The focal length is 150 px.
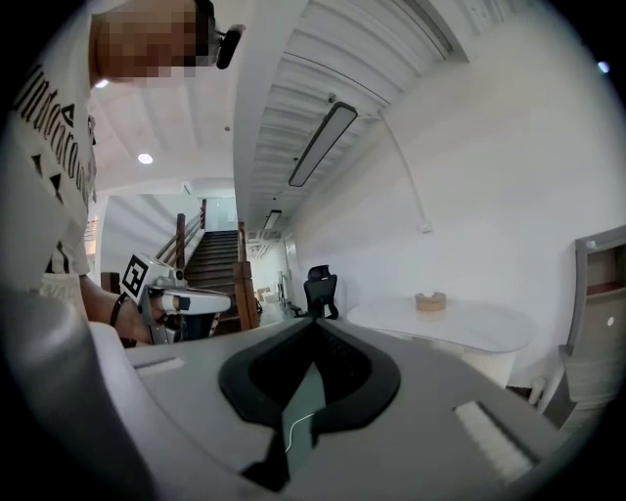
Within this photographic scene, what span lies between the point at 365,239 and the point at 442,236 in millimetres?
835

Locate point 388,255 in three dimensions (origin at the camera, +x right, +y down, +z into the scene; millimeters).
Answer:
(741, 83, 1364)

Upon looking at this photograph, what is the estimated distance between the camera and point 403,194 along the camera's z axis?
115.2 centimetres

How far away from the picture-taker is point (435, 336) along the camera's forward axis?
0.547 meters

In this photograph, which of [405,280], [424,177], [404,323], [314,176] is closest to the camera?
[404,323]

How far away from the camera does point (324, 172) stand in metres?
2.248

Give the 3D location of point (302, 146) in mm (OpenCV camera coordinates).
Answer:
(-137, -1255, 1618)

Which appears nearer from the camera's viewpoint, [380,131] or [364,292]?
[380,131]

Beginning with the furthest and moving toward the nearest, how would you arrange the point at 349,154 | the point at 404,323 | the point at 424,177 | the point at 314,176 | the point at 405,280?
1. the point at 314,176
2. the point at 349,154
3. the point at 405,280
4. the point at 424,177
5. the point at 404,323

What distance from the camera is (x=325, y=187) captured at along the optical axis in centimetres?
231.0

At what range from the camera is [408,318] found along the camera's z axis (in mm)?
822

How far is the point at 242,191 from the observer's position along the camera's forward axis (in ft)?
6.585

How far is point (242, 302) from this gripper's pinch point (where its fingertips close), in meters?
1.329

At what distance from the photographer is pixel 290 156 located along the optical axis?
1765mm

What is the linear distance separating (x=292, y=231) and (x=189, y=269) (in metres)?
2.786

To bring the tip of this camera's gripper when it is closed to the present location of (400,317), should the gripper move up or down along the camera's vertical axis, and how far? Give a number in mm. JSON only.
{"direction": "down", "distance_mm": 427}

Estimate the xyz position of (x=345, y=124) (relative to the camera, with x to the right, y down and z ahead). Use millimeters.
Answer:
(262, -1006, 990)

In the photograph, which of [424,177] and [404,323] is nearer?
[404,323]

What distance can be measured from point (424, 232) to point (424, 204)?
229 millimetres

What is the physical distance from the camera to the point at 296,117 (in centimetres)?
119.9

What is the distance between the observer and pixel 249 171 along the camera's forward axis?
1608mm

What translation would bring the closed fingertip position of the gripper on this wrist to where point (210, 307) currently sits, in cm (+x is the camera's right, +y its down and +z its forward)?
(-15.1, 3.9, 8.4)

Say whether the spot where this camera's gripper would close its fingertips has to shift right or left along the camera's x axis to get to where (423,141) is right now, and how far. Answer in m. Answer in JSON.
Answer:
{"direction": "right", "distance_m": 0.902}

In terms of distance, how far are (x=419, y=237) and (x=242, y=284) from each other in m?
1.571

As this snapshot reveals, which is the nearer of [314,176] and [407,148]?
[407,148]

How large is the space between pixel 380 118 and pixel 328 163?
0.995m

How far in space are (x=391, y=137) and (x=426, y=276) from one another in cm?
131.6
